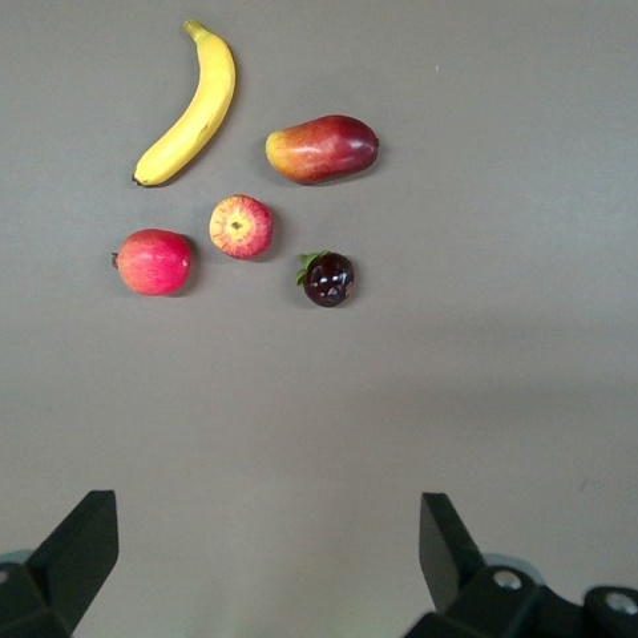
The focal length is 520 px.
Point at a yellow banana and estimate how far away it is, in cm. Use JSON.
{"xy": [192, 105], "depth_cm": 56.5}
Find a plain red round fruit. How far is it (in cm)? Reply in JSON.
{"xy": [153, 261], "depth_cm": 55.6}
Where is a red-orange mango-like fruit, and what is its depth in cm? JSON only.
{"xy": [323, 148], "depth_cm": 54.1}
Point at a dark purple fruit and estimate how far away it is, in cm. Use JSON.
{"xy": [328, 277], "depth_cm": 56.5}
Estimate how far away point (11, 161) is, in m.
0.614
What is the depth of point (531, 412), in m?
0.624
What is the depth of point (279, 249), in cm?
61.3
